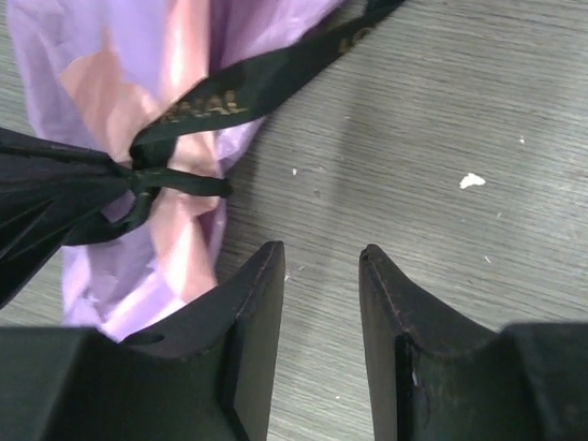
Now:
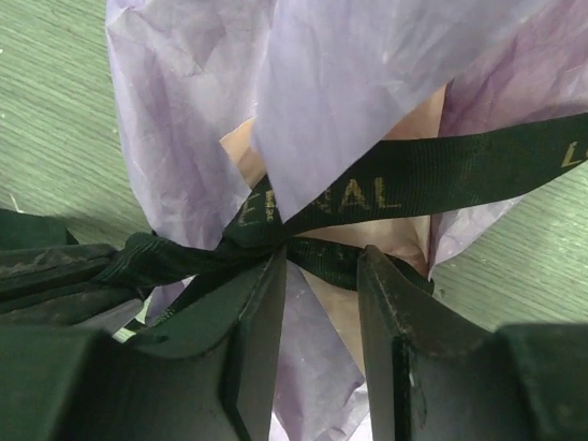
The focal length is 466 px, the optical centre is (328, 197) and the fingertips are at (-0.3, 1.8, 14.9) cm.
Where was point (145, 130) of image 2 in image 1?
[36, 81]
